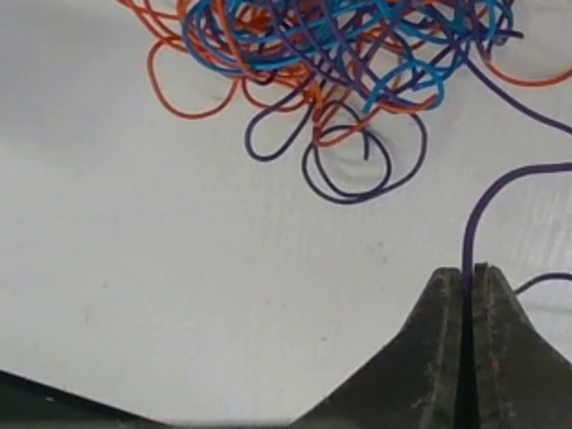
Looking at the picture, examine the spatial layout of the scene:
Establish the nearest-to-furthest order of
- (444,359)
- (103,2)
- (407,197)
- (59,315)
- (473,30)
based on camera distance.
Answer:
(444,359), (473,30), (407,197), (103,2), (59,315)

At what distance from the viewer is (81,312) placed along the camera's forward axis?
0.392m

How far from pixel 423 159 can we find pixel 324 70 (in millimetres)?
52

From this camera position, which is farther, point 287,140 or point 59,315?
point 59,315

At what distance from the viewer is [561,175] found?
27.7 cm

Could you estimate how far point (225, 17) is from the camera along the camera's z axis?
27.1 centimetres

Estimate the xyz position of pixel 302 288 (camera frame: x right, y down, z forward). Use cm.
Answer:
(0.7, 3.0, 34.0)

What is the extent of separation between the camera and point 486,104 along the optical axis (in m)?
0.280

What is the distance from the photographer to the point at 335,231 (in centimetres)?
32.4

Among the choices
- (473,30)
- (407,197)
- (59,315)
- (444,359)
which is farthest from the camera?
(59,315)

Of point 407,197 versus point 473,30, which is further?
point 407,197

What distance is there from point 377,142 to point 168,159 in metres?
0.091

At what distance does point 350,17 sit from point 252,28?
33 millimetres

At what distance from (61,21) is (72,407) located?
0.608 ft

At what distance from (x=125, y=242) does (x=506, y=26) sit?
7.56 inches

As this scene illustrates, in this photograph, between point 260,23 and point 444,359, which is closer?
point 444,359

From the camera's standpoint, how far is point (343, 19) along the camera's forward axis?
261 millimetres

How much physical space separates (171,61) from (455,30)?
12.1cm

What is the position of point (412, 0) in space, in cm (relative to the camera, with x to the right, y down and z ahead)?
(3.9, -6.8, 24.7)

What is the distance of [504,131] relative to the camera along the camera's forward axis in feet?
0.920

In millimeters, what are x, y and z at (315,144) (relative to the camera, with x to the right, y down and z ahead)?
(11, -28, 312)

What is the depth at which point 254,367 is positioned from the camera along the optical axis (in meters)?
0.363

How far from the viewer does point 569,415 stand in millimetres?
75
